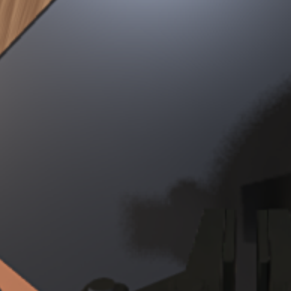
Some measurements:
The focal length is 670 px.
### So how far away from us is the box @ (282, 107) in this picture? No need to be exact.
14 centimetres.

### Where along the depth axis is the spot at pixel (126, 213), counting from the camera? No need to be exact.
16 centimetres.

### How far from the camera would you say the spot at pixel (210, 120) is? No need to be exact.
15 centimetres.

